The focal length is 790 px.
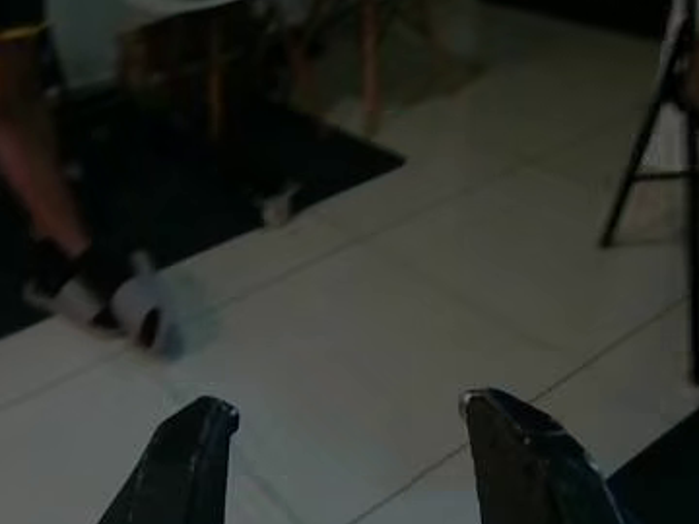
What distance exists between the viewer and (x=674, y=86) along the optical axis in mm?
1294

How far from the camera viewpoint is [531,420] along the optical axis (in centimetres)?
10.1

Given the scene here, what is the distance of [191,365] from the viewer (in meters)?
1.380

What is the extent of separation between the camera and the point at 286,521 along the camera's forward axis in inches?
43.67

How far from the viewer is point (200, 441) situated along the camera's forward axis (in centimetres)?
9.0

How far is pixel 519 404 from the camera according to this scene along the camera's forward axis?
0.363ft
